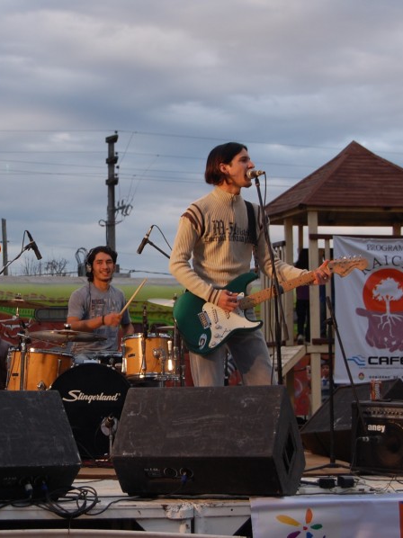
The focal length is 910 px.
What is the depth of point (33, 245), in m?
8.938
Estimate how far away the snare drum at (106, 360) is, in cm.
837.5
